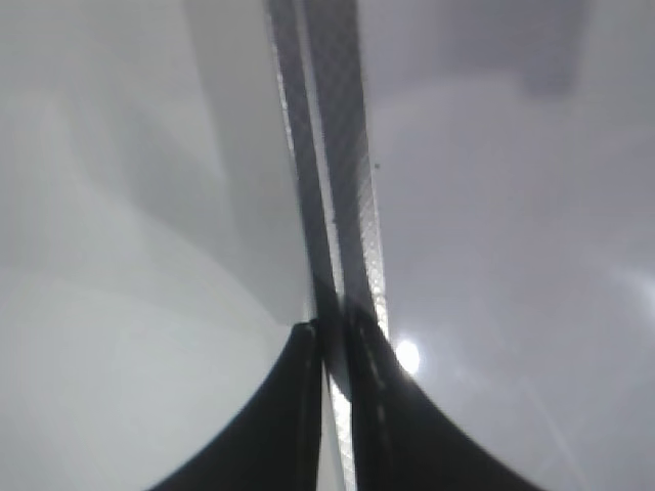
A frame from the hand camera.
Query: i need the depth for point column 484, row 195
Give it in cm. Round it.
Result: roughly 14 cm
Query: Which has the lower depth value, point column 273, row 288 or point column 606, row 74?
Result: point column 606, row 74
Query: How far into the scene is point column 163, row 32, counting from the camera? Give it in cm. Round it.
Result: roughly 13 cm
